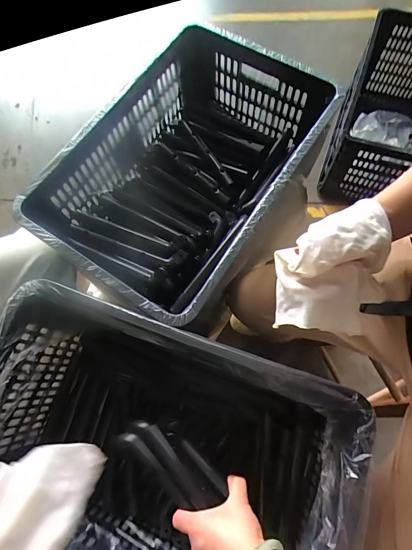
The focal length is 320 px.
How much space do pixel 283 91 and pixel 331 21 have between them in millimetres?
1086

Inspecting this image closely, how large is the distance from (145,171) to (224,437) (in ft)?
1.94

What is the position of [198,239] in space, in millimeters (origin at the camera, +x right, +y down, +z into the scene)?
(-16, -72, 642)

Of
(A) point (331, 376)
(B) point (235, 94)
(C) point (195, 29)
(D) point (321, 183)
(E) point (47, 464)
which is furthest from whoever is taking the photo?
(D) point (321, 183)

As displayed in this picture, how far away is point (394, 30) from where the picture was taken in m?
1.03

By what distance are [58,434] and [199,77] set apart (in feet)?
2.71

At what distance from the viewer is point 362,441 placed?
0.41 metres

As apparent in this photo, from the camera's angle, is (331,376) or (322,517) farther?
(331,376)

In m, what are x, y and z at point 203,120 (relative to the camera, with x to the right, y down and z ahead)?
(-0.006, -0.376, 0.783)

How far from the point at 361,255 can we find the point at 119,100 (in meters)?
0.52

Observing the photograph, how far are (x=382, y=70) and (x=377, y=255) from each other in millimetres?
1136

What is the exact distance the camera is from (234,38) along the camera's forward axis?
0.65 metres

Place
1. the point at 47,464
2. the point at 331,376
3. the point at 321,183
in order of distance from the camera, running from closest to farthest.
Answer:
the point at 47,464
the point at 331,376
the point at 321,183

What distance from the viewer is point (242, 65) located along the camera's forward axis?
674 mm

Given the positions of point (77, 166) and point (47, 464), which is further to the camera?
point (77, 166)

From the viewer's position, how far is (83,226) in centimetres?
63.6

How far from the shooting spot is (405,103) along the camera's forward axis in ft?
4.04

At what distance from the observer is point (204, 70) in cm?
72.3

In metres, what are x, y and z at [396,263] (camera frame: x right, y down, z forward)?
(0.266, -0.016, 0.448)

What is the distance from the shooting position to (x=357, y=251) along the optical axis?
1.203 ft

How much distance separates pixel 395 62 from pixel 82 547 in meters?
1.58

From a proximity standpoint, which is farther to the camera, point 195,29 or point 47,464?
point 195,29

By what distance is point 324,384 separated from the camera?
42.9cm
